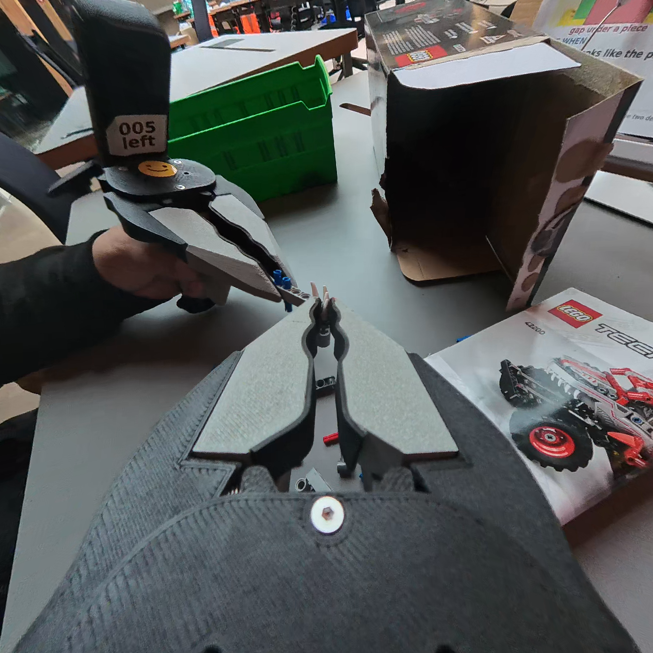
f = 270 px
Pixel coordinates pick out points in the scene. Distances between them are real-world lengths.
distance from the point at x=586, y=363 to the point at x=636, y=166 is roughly 15 centimeters
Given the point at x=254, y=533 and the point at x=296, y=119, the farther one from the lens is the point at x=296, y=119.
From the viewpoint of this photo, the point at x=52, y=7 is 377 centimeters away.
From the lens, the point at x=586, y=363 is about 16 centimeters away.
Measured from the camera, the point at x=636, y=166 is 19 centimeters away.
